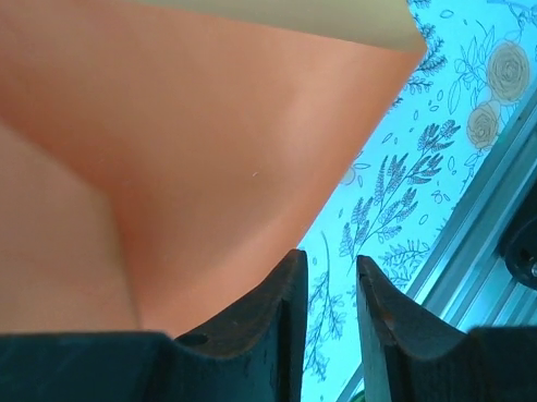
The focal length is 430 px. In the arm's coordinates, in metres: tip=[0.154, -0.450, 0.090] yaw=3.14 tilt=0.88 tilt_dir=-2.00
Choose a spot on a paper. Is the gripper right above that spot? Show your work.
Paper: at (200, 142)
Where the gripper would land: (262, 231)
Gap right in the picture ~ -0.041 m
Gap up in the picture ~ 0.041 m
Picture right, in the arm's axes = (cos(yaw), sin(yaw)) = (cos(3.14), sin(3.14)) = (-1.000, 0.002)
Picture up, in the arm's axes = (-sin(yaw), cos(yaw)) = (-0.002, -1.000)
Move = gap right * picture right + gap up * picture up = -0.041 * (-1.000, 0.002) + 0.041 * (-0.002, -1.000) = (0.041, -0.041) m
Target = tip + move = (0.154, -0.450) + (0.041, -0.041) = (0.195, -0.491) m
Length of the move = sqrt(0.041**2 + (-0.041)**2) = 0.058 m
Lined up (within 0.02 m)? 0.058 >= 0.02, so no
